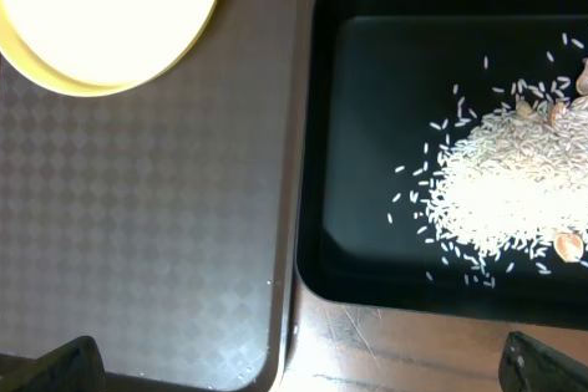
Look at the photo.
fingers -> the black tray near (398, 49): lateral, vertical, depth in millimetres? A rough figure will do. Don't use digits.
right sixty-five millimetres / up sixty-five millimetres / forward two hundred five millimetres
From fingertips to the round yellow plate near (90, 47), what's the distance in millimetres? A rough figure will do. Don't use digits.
two hundred eighty-eight millimetres
